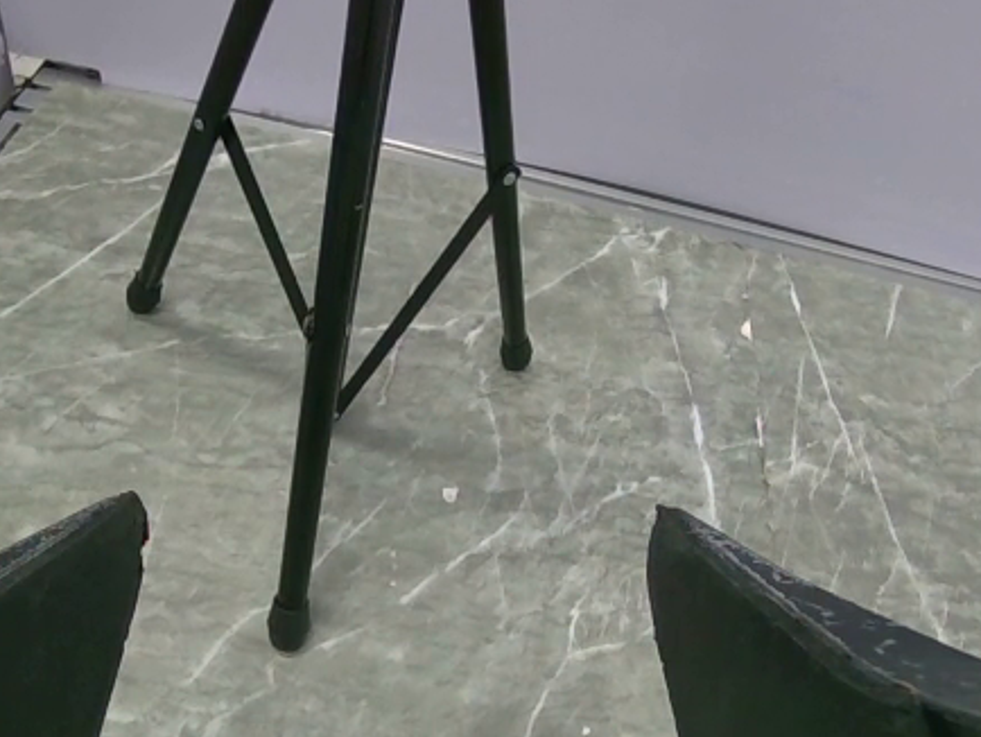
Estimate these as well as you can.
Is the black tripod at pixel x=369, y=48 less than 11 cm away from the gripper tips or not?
No.
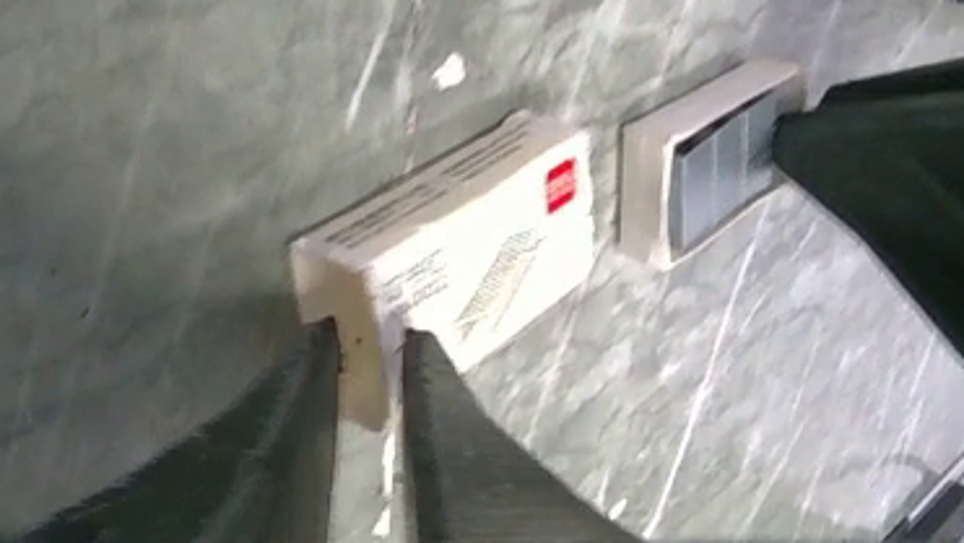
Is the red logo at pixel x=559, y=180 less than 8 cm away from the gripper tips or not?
Yes.
